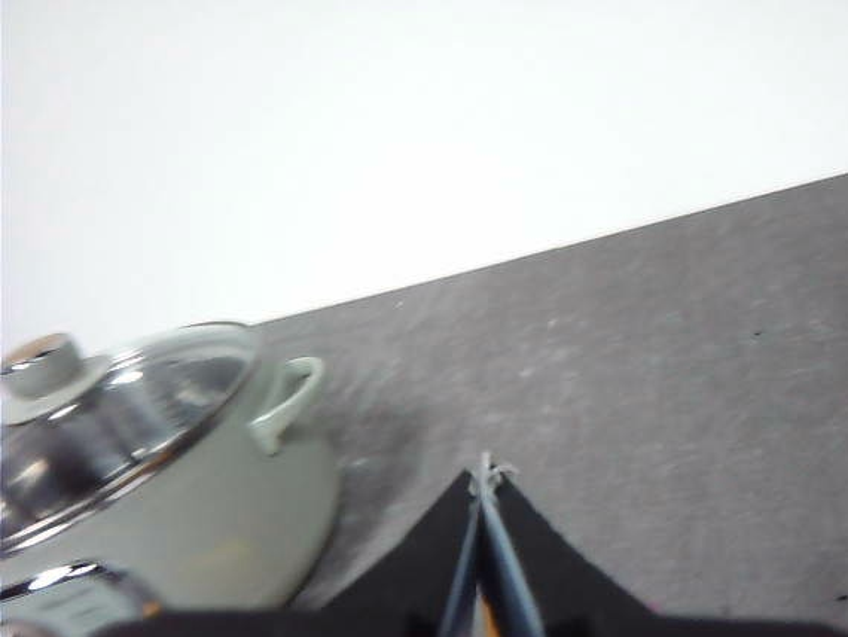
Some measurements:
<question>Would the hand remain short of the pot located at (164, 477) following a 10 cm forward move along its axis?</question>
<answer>Yes.</answer>
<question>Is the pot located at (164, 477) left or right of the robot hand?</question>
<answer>From what I can see, left.</answer>
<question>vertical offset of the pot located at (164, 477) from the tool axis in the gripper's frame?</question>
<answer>The gripper should go 10.8 cm down.</answer>
